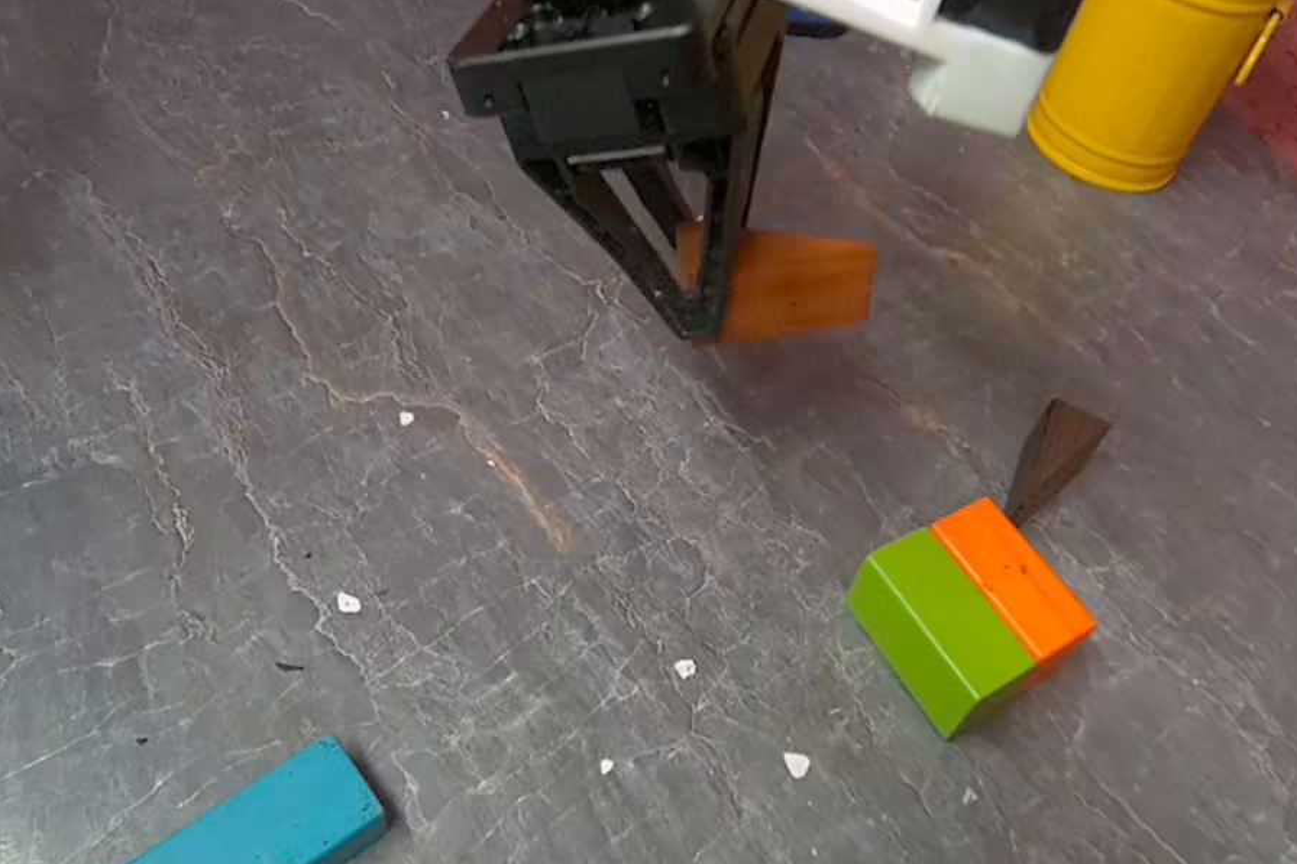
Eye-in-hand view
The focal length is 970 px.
What would the green block at (922, 608) measure tip to tip, in centimeters?
Roughly 6.1 cm
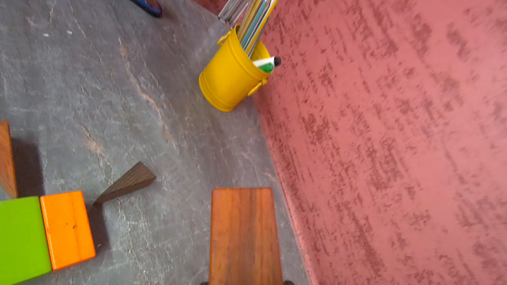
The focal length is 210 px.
What would the orange block at (64, 208) measure tip to tip, in centimeters?
Roughly 5.9 cm
